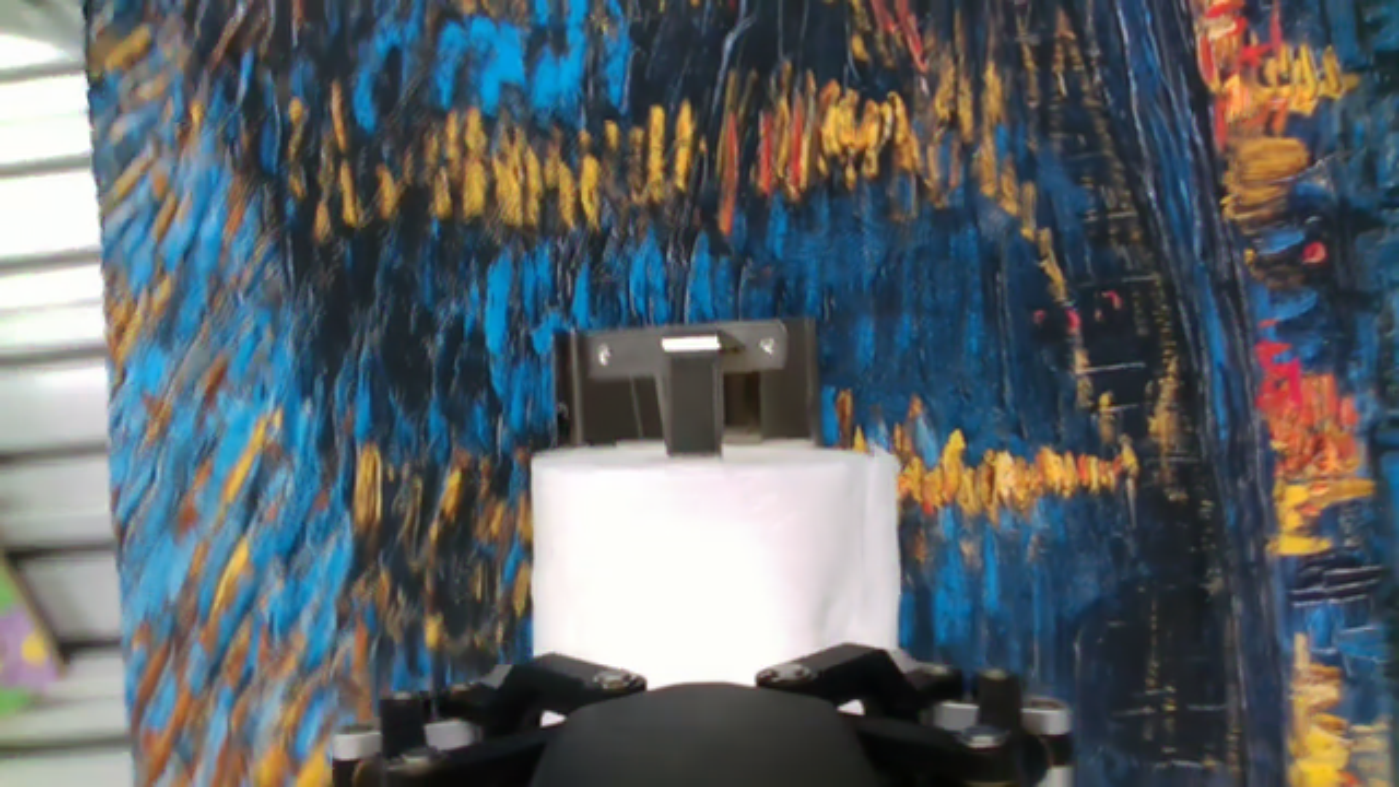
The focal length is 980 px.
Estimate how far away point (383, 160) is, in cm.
39.7
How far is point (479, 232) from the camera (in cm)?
39.5
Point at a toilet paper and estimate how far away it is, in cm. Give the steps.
Location: (715, 558)
Edges: (534, 565), (897, 565)
Size in pixels = 897 - 534 = 363 px
Real size: about 11.1 cm
Depth = focal length * real size / size in pixels = 980 * 11.1 / 363 = 30.0 cm
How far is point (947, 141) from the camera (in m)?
0.39
